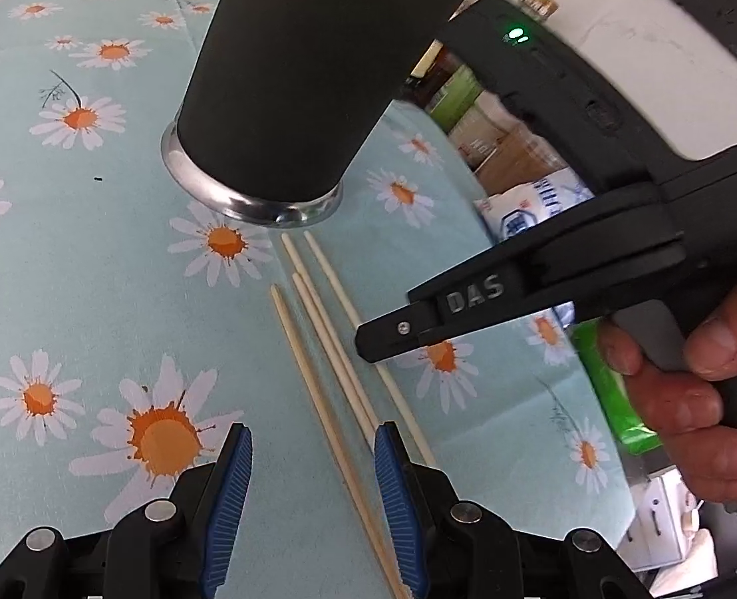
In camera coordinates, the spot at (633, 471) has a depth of 29.8 cm.
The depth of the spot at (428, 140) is 40.1 cm.
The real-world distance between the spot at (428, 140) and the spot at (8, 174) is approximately 36.8 cm.
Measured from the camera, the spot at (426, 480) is 9.1 cm away.
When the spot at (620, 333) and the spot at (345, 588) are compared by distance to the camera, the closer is the spot at (620, 333).
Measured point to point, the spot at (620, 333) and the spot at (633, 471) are 28.9 cm apart.
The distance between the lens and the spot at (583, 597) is 5.0 cm.
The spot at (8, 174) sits 14.6 cm from the camera.
